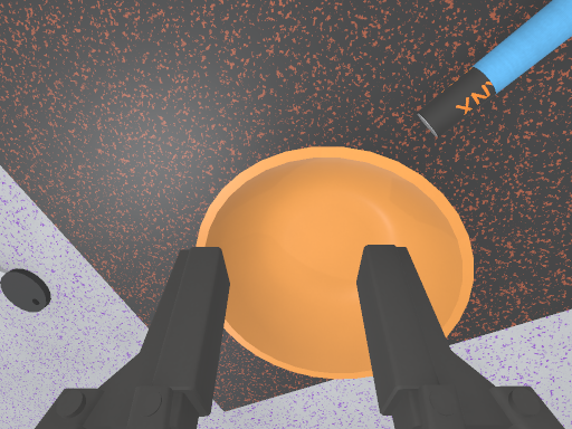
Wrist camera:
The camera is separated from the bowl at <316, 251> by 12.7 centimetres.
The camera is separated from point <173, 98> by 11.5 centimetres.
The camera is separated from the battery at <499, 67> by 8.7 centimetres.
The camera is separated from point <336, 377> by 12.1 centimetres.
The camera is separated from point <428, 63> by 9.8 centimetres.
